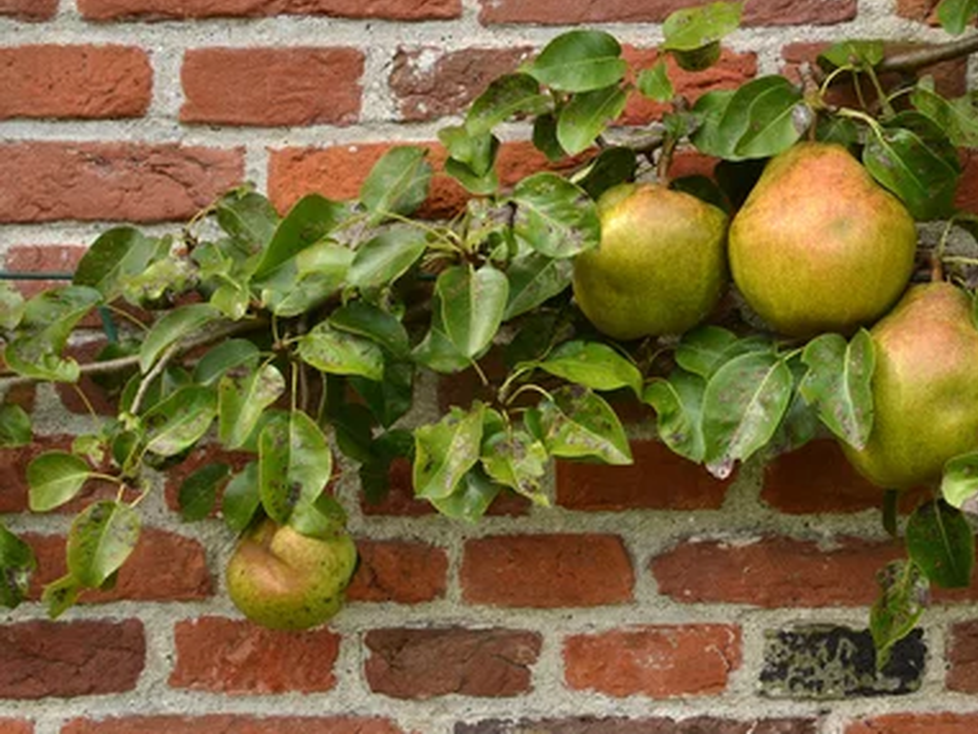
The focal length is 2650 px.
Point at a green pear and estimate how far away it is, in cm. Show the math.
Location: (935, 391)
Edge pixels: (904, 488), (961, 291)
Size in the image = √((961 - 904)² + (488 - 291)²) = 205 px
True size ≈ 10.8 cm
Distance from the camera = focal length × true size / size in the image = 2650 × 10.8 / 205 = 139.6 cm
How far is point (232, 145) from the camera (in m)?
1.576
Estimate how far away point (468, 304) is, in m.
1.404
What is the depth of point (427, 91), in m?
1.572
